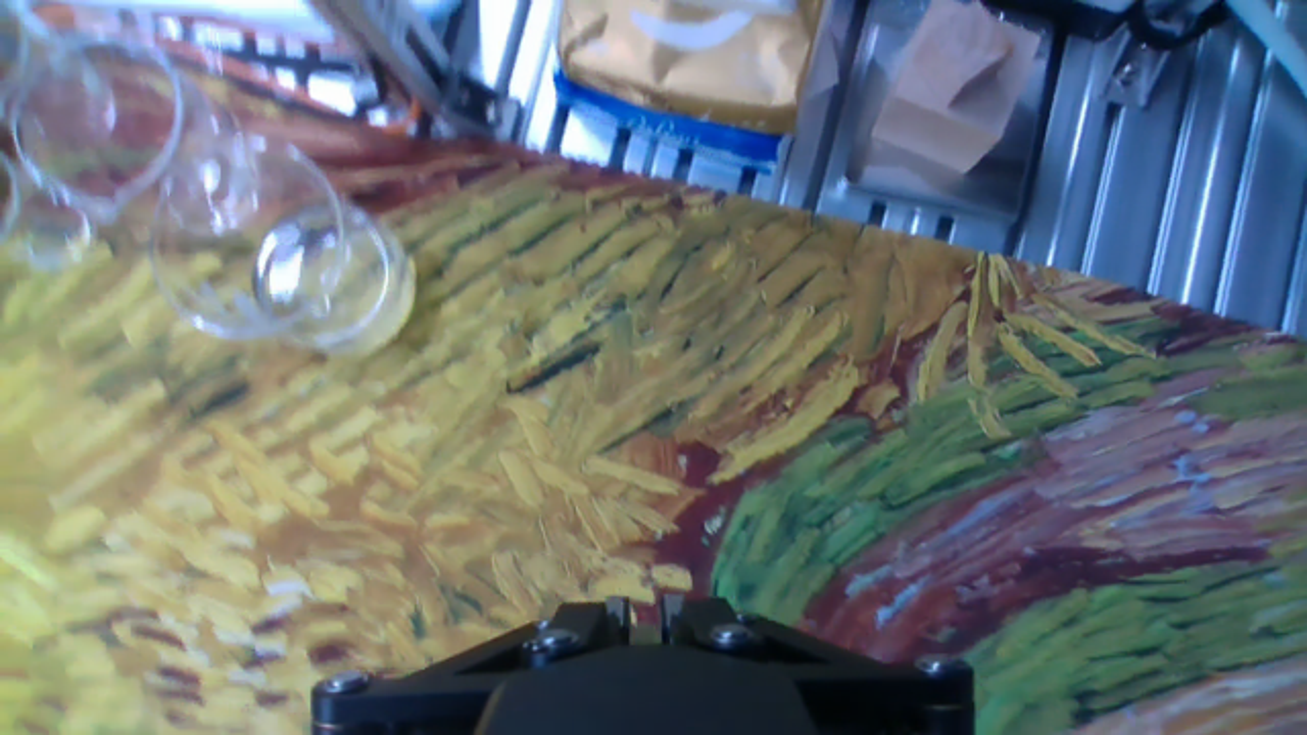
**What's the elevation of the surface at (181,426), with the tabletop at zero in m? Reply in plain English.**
Its height is 0.000 meters.

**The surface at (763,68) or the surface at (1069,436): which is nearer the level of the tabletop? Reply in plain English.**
The surface at (1069,436) is lower.

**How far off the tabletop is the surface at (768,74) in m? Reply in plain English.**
Its height is 0.078 meters.

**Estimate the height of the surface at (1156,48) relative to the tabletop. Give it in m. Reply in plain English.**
It's 0.026 meters up.

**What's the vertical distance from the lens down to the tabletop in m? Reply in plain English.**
The camera is at 0.531 meters.

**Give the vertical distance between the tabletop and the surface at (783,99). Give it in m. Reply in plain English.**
It's 0.078 meters up.

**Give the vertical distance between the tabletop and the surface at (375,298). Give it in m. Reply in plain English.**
It's 0.020 meters up.

